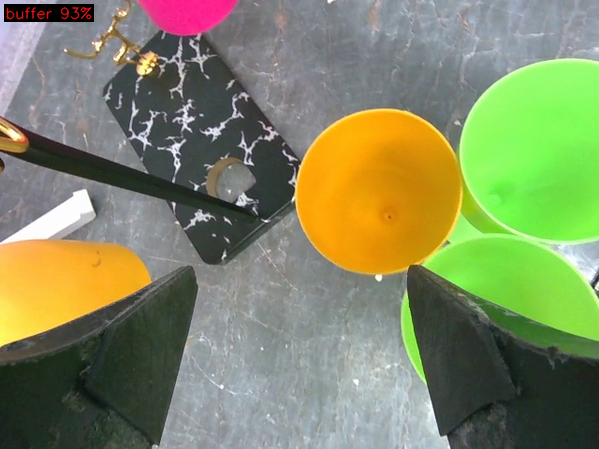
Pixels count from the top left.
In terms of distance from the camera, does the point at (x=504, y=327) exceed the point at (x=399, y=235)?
no
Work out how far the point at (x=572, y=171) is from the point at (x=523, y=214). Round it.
approximately 4 cm
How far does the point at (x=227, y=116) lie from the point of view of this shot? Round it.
approximately 38 cm
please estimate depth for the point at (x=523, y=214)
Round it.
approximately 24 cm
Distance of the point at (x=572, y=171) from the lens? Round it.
approximately 21 cm
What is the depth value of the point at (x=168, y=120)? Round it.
approximately 40 cm
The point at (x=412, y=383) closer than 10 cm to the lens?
no
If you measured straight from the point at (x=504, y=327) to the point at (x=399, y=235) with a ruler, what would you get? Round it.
approximately 18 cm
